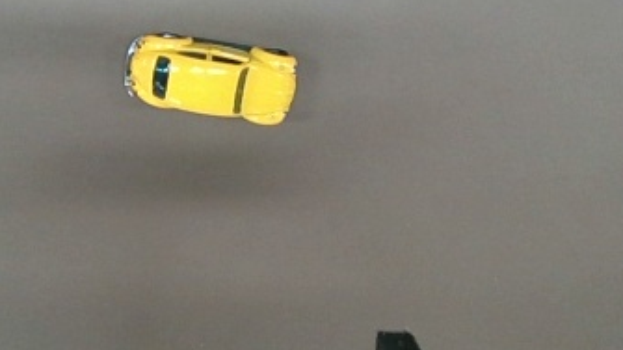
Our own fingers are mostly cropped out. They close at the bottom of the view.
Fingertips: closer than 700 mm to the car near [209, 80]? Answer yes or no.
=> yes
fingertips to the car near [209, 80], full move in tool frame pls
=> 9 mm right, then 34 mm up, then 282 mm forward
